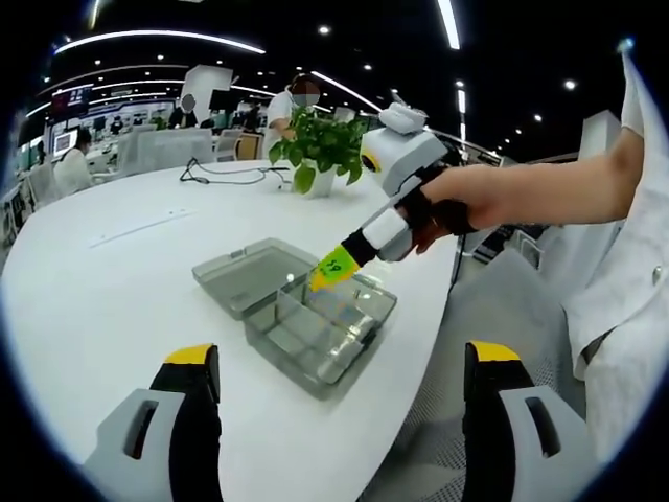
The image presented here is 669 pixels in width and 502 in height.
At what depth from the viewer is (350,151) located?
0.634m

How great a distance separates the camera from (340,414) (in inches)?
6.61

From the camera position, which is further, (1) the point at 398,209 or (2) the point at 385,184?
(2) the point at 385,184

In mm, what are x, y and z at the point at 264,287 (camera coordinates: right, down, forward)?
(-95, 47, 267)

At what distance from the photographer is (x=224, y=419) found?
13.1 centimetres

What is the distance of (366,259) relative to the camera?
0.585 feet

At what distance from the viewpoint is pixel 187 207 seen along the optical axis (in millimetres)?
462

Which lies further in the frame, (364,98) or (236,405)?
(364,98)

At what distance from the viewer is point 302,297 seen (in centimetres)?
28.7

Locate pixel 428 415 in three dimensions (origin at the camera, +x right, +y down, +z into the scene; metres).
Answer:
(0.094, 0.175, 0.170)

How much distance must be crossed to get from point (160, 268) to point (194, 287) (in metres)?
0.083

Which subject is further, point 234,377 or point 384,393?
point 384,393

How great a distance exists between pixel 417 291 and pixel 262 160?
3.959 ft

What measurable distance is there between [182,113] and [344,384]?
411.0cm

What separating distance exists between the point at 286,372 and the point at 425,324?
217 mm

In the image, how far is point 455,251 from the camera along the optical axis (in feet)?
2.032

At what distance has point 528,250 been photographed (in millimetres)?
1700

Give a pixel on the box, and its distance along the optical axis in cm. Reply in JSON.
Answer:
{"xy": [313, 335], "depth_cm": 23.9}
